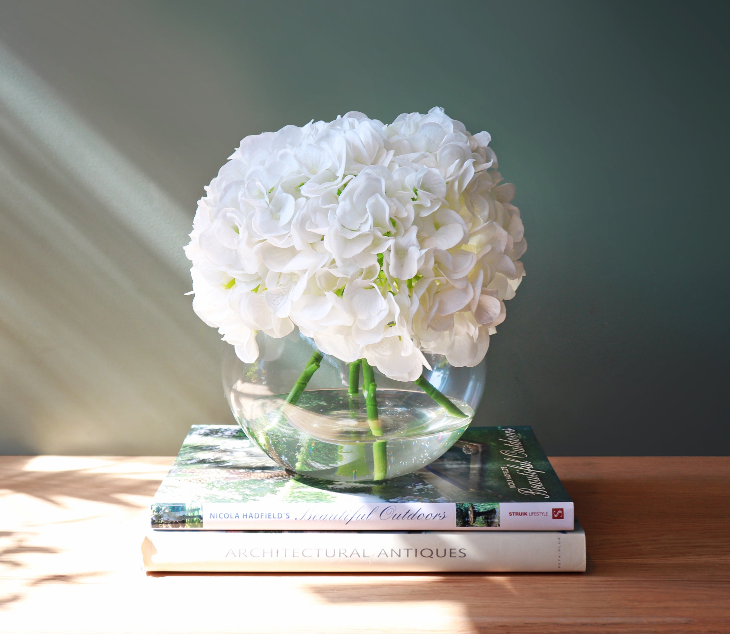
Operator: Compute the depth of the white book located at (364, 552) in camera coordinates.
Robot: 68.3 cm
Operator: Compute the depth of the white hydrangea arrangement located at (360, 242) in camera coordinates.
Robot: 61.3 cm
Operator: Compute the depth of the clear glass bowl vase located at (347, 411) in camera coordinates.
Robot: 70.6 cm
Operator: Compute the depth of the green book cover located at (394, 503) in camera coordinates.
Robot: 68.7 cm
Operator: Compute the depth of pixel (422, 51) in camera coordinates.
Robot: 87.1 cm
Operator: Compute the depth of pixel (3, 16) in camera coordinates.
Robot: 86.3 cm
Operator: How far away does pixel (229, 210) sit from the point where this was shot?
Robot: 64.8 cm
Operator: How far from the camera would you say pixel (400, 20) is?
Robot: 86.6 cm
